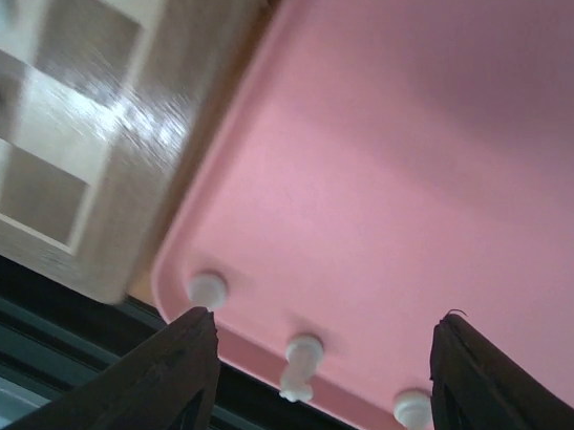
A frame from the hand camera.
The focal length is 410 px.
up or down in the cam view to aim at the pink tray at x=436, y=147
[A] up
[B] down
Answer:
[A]
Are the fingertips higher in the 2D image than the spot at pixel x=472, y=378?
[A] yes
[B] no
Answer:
[A]
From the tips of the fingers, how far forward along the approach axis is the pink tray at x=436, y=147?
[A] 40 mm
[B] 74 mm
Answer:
[B]
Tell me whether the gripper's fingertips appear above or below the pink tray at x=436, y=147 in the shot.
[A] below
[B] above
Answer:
[A]
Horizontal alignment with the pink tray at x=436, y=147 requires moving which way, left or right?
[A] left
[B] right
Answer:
[B]
